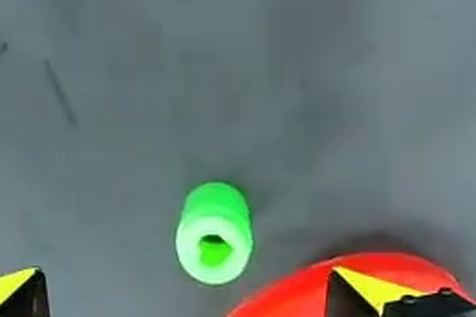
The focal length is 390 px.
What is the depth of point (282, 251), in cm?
16.6
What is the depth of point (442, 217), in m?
0.161
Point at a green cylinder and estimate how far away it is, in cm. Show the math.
Pixel: (215, 235)
Opposite edges: (176, 233), (251, 233)
Apparent size = 251 - 176 = 75 px
Real size ≈ 2.3 cm
Depth = focal length × real size / apparent size = 390 × 2.3 / 75 = 12.0 cm
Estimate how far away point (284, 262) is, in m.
0.166
